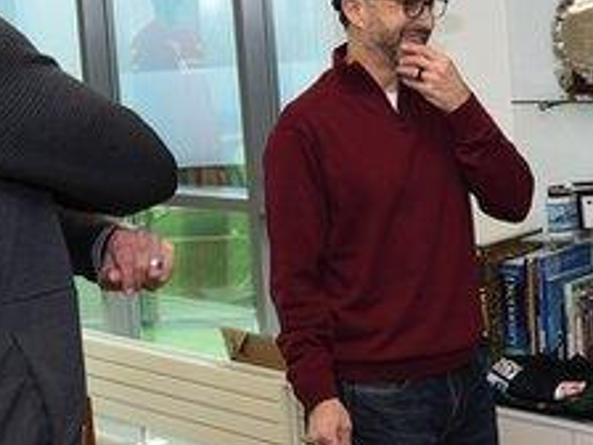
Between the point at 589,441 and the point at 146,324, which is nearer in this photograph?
the point at 589,441

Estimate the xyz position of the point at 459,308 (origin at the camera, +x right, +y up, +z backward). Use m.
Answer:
(0.35, -0.19, -2.63)

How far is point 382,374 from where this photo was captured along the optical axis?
258 centimetres

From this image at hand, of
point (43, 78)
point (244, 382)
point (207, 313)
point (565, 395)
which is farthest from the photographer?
point (207, 313)

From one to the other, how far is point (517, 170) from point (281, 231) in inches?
21.2

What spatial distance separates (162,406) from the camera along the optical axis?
16.8ft

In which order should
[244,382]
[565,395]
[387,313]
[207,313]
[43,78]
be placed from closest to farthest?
[43,78]
[387,313]
[565,395]
[244,382]
[207,313]

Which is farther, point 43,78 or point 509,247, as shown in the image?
point 509,247

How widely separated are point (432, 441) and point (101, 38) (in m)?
3.66

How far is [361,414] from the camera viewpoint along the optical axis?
8.53ft

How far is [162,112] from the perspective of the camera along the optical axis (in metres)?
5.61

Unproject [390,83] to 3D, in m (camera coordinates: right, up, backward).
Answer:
(0.20, 0.30, -2.67)

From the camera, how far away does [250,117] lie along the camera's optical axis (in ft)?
16.4

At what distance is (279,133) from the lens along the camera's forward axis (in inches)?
103

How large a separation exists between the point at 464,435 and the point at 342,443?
327 mm

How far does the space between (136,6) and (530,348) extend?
297 centimetres

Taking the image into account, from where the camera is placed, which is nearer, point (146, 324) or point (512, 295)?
point (512, 295)

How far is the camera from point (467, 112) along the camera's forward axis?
2.60 meters

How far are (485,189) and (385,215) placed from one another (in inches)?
10.3

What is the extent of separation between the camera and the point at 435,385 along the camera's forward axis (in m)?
2.61

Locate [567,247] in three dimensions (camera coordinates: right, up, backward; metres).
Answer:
(0.74, -0.07, -3.33)

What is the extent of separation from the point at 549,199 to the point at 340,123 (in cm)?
100

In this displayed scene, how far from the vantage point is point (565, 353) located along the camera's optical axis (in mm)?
3296
